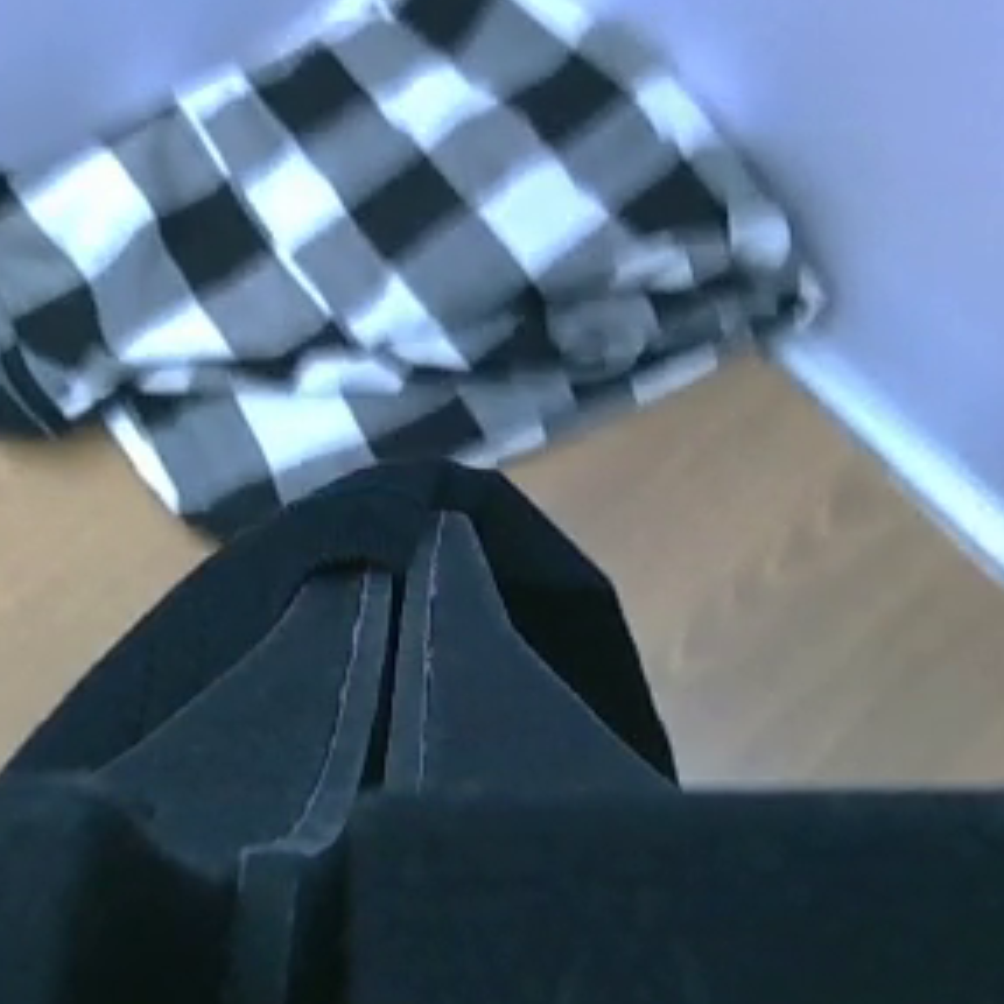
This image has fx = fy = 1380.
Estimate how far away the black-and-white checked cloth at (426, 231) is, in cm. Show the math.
Actual span ≈ 29.1 cm
Edge pixels: (40, 436), (683, 95)
Apparent span = √((683 - 40)² + (436 - 95)²) = 728 px
Depth = focal length × actual span / apparent span = 1380 × 29.1 / 728 = 55.2 cm
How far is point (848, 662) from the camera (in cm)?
50.2
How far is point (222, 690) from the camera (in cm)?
9.5
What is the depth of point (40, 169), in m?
0.556
